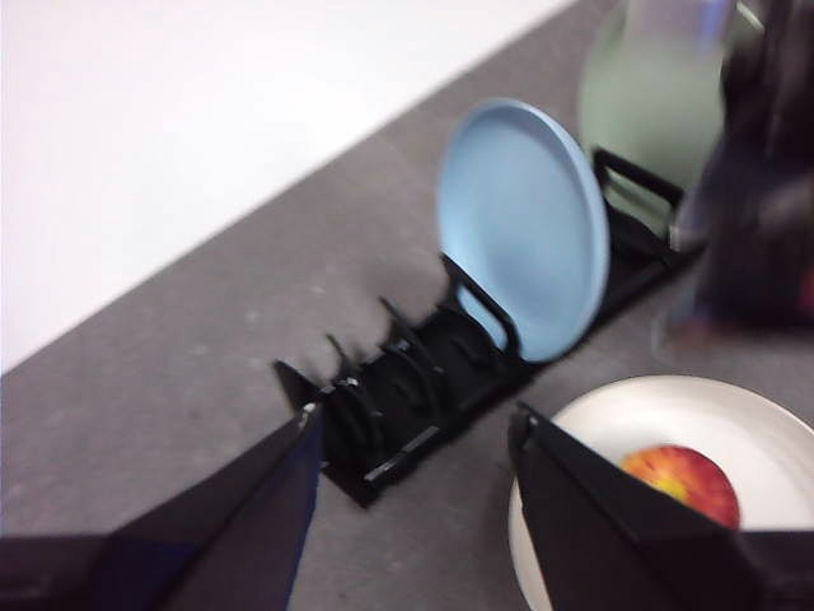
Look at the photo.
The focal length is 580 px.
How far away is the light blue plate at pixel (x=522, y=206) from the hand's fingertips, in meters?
about 0.356 m
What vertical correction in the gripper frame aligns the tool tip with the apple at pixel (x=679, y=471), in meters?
down: 0.130 m
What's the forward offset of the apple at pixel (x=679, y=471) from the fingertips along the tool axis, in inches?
about 6.3 in
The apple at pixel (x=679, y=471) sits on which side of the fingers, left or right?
right
